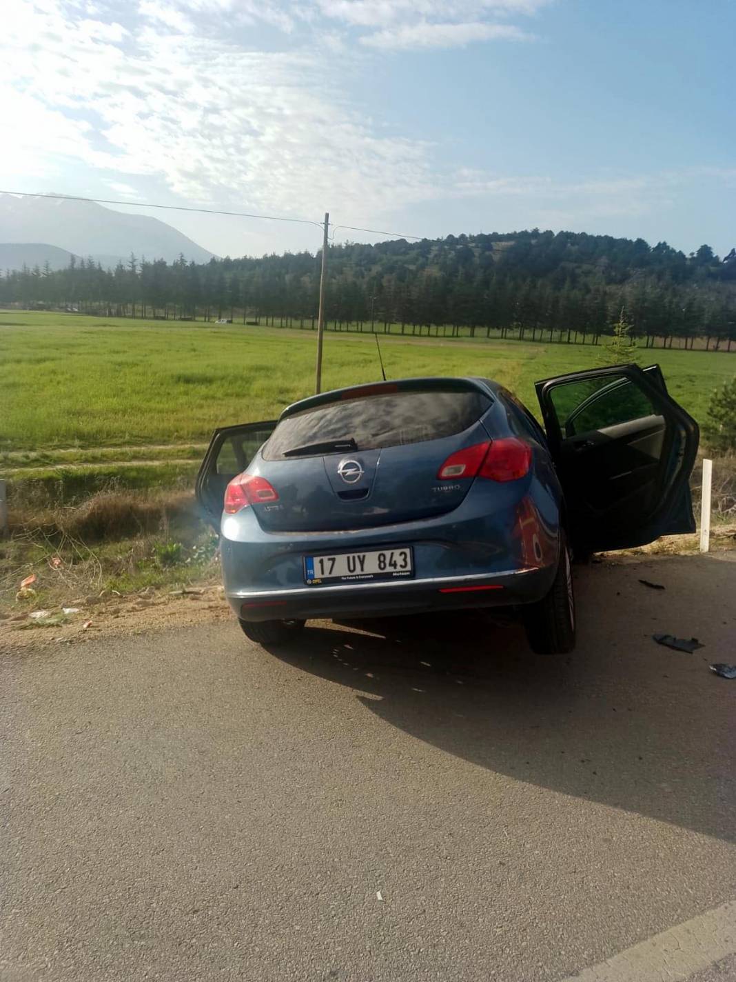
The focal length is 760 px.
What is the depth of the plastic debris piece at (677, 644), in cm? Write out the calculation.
Endpoints: (652, 638), (703, 646)
True size ≈ 29.4 cm
Size in pixels = √((703 − 652)² + (646 − 638)²) = 52 px
Depth = focal length × true size ÷ size in pixels = 760 × 29.4 ÷ 52 = 429.7 cm
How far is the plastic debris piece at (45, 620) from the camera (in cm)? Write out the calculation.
Endpoints: (23, 619), (67, 618)
True size ≈ 27.4 cm
Size in pixels = √((67 − 23)² + (619 − 618)²) = 44 px
Depth = focal length × true size ÷ size in pixels = 760 × 27.4 ÷ 44 = 473.3 cm
